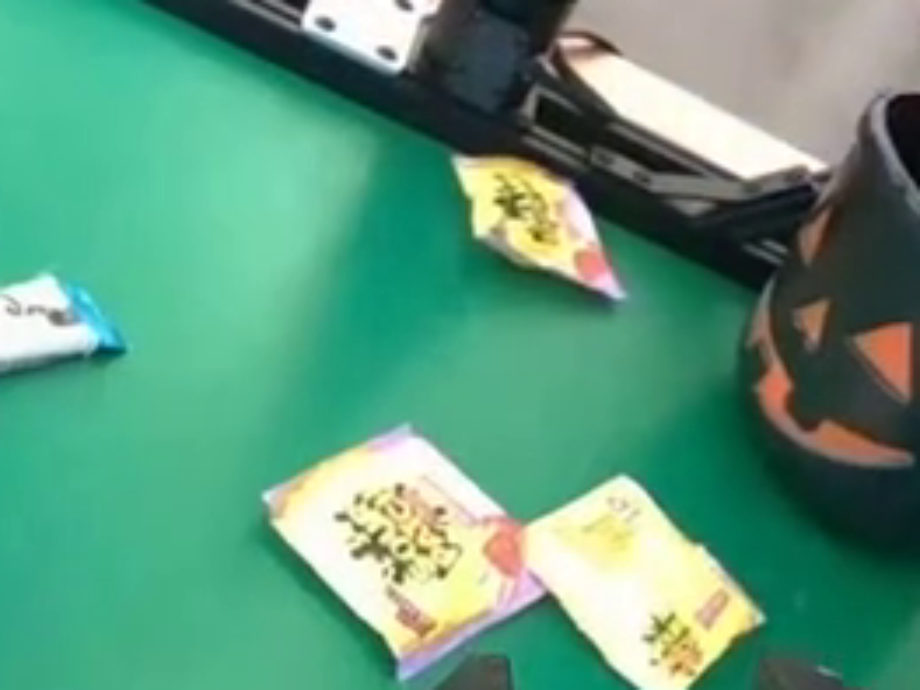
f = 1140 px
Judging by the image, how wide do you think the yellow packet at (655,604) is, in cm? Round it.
8 centimeters
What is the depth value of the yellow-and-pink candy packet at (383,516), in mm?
371 millimeters
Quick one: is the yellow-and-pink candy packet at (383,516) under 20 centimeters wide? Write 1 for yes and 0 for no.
1
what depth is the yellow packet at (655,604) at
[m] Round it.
0.40 meters
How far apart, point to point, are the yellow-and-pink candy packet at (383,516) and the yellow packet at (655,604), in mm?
102 millimeters
